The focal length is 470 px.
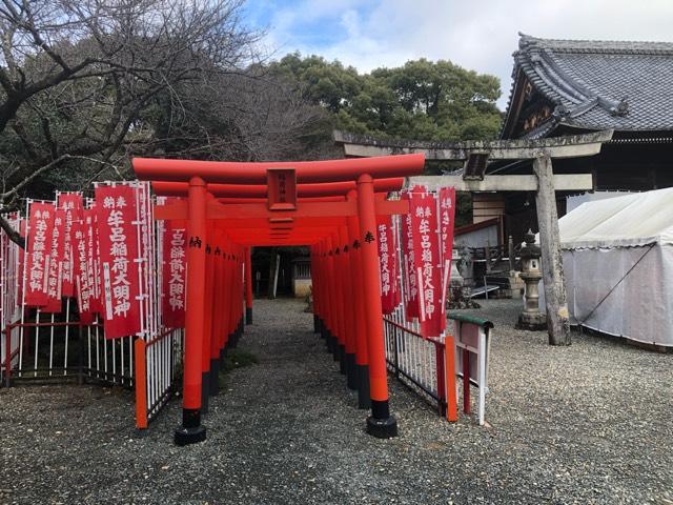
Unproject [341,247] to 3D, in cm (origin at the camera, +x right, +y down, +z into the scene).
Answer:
(7, -7, 677)

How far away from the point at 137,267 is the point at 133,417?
5.45 feet

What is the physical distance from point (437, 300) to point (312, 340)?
580 centimetres

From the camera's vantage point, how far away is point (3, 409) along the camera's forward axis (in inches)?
222

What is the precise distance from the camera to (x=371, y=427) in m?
4.50

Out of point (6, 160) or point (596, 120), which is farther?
point (596, 120)

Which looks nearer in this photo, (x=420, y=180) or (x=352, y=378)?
(x=352, y=378)

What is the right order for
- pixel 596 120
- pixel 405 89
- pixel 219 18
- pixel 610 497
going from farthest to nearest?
pixel 405 89 → pixel 596 120 → pixel 219 18 → pixel 610 497

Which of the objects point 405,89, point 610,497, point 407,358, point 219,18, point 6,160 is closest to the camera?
point 610,497

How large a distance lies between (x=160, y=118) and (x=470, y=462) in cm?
927

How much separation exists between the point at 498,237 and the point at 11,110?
16.0m

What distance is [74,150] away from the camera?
25.1ft

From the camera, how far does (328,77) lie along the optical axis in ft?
86.8

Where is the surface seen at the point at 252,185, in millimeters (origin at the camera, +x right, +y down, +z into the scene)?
(-874, -698, 4934)

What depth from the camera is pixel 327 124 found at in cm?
1981

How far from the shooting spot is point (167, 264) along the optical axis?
555 cm

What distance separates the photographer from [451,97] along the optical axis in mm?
29172

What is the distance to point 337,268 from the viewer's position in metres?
7.29

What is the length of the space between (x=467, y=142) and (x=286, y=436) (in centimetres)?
557

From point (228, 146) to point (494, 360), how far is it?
677cm

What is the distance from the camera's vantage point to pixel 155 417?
503 centimetres

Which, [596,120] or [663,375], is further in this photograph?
[596,120]

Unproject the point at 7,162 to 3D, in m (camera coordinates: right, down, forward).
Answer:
(-6.86, -1.88, 9.86)
